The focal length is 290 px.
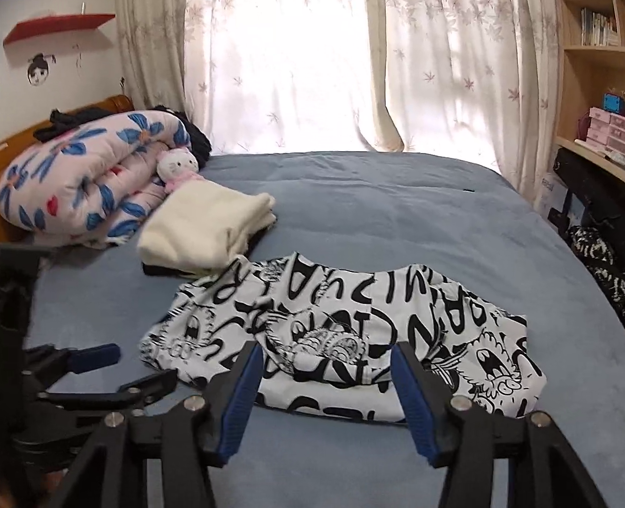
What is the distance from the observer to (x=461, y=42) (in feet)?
3.00

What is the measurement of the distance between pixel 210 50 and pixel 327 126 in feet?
2.39

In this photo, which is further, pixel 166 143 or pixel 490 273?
pixel 166 143

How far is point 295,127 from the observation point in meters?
1.30

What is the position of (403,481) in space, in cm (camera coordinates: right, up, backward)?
(9.7, -24.8, -22.9)

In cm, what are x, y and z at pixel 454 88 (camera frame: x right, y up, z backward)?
(64.1, 78.5, -105.4)

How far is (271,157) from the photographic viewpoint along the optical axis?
129.5cm

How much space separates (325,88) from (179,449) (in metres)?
1.39

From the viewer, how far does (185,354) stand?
39.5 centimetres

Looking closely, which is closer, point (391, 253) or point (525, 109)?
point (391, 253)

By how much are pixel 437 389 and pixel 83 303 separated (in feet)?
2.54

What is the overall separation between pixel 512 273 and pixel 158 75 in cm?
177.3

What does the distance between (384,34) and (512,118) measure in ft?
2.24

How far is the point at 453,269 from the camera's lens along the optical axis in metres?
0.56

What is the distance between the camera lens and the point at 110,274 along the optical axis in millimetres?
636

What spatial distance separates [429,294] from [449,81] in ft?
3.78

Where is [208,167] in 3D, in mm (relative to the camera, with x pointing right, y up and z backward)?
(-489, 409, -1243)

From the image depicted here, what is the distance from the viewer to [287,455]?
10.64 inches

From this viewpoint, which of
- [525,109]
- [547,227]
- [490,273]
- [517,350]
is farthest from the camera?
[525,109]

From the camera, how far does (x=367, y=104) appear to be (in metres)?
1.17

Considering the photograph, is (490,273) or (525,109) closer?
(490,273)

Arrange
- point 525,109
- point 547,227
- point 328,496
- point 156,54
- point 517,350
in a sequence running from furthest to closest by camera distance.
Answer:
point 156,54, point 525,109, point 547,227, point 517,350, point 328,496

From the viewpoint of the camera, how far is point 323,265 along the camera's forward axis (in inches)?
23.66
